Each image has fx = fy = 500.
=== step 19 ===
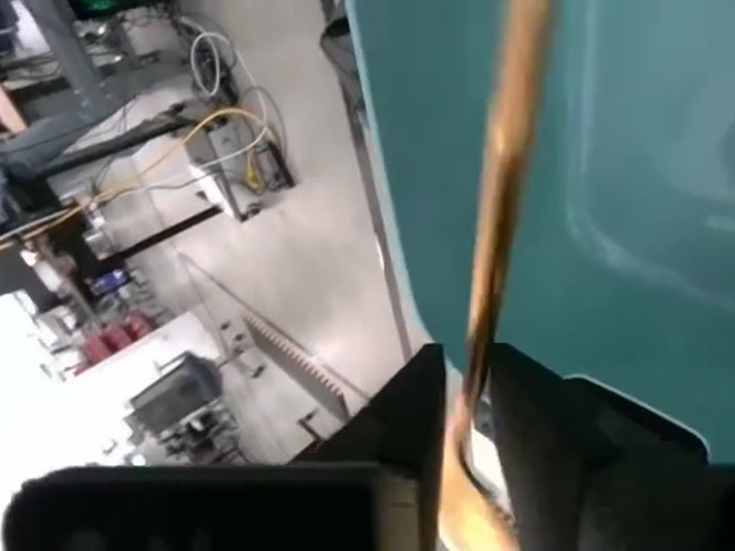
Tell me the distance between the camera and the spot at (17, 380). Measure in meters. About 4.08 m
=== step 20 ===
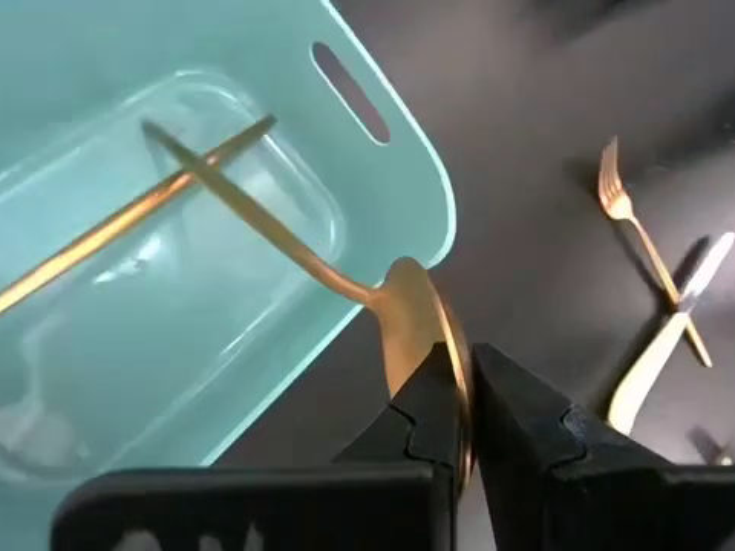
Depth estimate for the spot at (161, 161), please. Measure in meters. About 0.23 m
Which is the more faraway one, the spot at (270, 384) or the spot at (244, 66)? The spot at (244, 66)
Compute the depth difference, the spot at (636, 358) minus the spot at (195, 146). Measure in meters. About 0.11 m
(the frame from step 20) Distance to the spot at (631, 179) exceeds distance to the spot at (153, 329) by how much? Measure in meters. About 0.13 m
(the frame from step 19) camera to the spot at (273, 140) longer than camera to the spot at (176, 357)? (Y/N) N
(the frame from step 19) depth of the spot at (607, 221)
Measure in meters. About 0.17 m
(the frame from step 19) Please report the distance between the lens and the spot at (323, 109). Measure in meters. About 1.81 m
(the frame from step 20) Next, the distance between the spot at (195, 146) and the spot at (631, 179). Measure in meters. About 0.30 m
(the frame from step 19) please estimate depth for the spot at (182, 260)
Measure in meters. About 4.33 m
